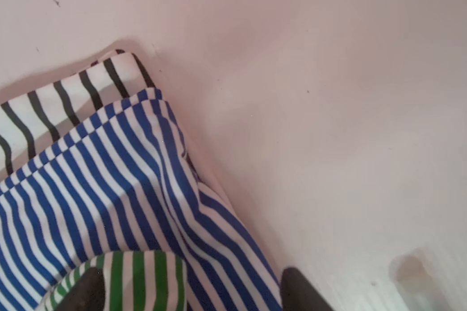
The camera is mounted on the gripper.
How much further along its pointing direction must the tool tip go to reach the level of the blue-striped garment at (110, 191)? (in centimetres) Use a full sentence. Projected onto the approach axis, the distance from the fingertips to the blue-striped garment at (110, 191) comes to 6.7 cm.
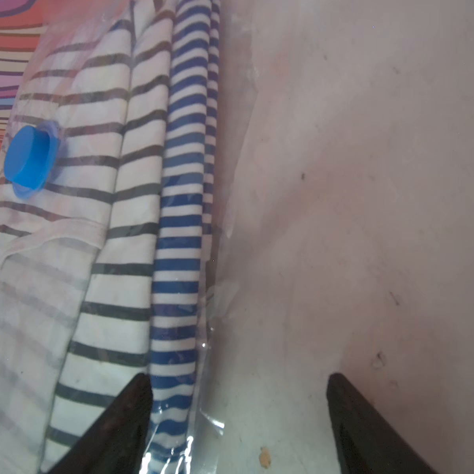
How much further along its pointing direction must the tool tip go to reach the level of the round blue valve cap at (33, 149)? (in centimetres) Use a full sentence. Projected onto the approach axis, the distance from the fingertips to the round blue valve cap at (33, 149) comes to 10.3 cm.
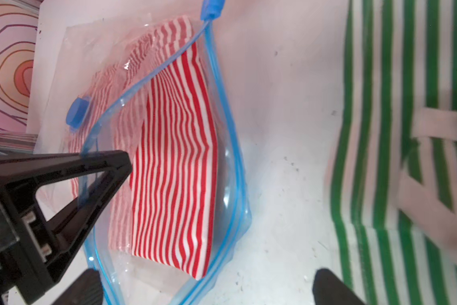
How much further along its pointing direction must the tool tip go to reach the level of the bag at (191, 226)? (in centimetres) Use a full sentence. Projected onto the approach axis, the distance from the fingertips to the bag at (191, 226) comes to 10.7 cm.
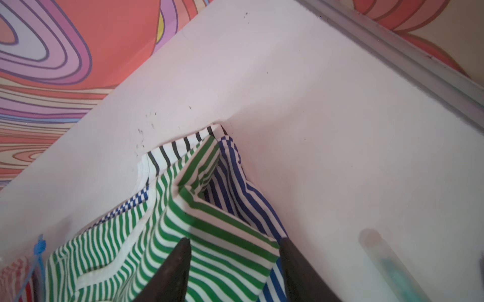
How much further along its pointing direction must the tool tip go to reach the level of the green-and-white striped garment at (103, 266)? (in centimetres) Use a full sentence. Projected onto the approach axis, the distance from the fingertips to the green-and-white striped garment at (103, 266) comes to 6.5 cm.
